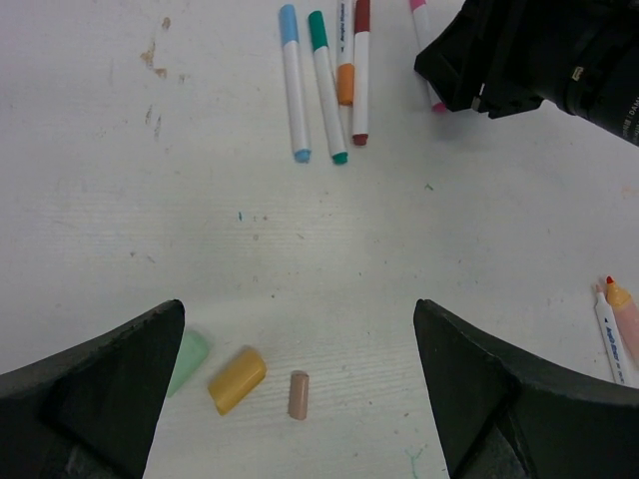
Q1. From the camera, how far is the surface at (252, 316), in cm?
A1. 28.5

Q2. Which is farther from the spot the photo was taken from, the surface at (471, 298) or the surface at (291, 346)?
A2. surface at (471, 298)

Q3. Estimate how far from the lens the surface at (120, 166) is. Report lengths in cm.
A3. 26.8

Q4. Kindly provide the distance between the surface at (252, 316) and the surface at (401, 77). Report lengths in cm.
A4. 23.4

